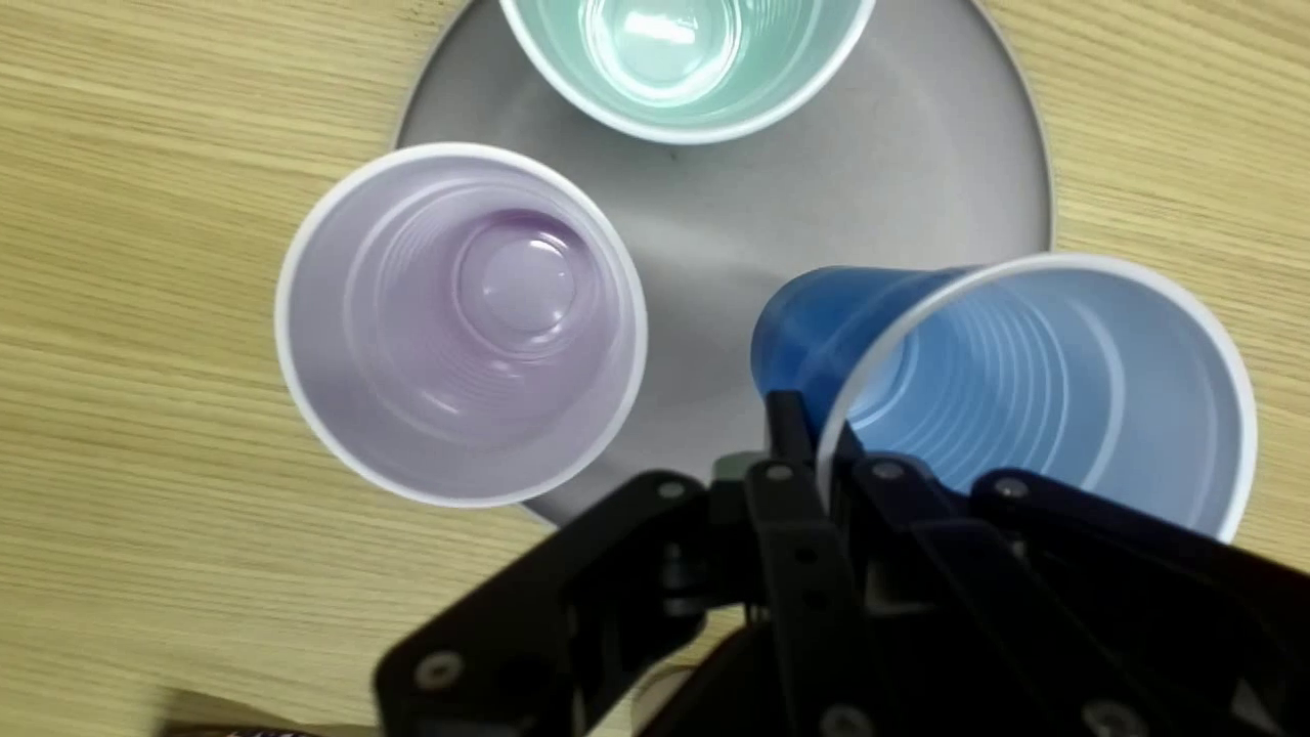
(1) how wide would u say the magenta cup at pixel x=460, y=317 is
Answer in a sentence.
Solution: The estimated width of the magenta cup at pixel x=460, y=317 is 0.093 metres.
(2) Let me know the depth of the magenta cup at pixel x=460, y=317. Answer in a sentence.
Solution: Seen from the camera, the magenta cup at pixel x=460, y=317 lies at a depth of 0.301 metres.
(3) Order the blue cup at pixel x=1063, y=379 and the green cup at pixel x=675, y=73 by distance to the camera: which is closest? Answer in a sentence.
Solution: Weighing the blue cup at pixel x=1063, y=379 against the green cup at pixel x=675, y=73 for camera distance, the nearer is the blue cup.
